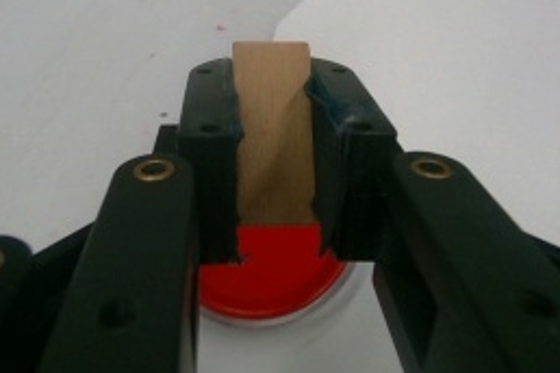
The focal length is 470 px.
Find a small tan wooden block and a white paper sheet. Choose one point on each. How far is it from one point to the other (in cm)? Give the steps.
Small tan wooden block: pixel (270, 61), depth ≈ 10.0 cm
White paper sheet: pixel (519, 85), depth ≈ 19.8 cm
Gap across the image ≈ 11.1 cm
Depth gap = 19.8 − 10.0 = 9.8 cm
Distance = √(gap across the image² + depth gap²) = √(11.1² + 9.8²) = 14.8 cm
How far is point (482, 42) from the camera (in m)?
0.21
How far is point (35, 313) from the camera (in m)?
0.06
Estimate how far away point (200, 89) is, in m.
0.10
